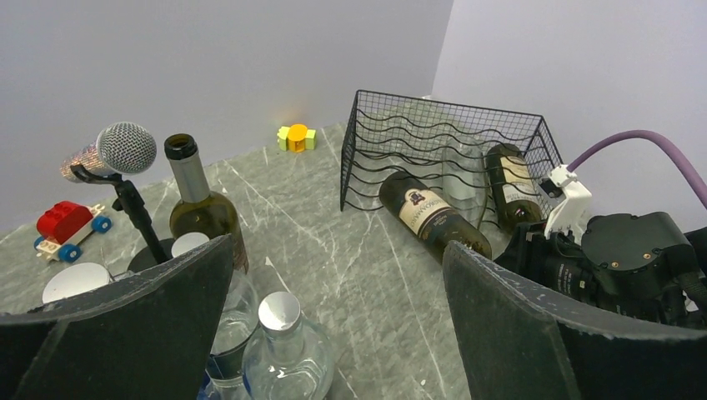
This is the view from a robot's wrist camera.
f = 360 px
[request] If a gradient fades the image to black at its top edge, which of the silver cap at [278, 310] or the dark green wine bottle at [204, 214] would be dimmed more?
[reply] The dark green wine bottle.
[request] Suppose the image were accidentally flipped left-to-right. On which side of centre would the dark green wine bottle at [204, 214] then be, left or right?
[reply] Right.
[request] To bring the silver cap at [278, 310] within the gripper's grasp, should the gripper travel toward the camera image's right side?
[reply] No.
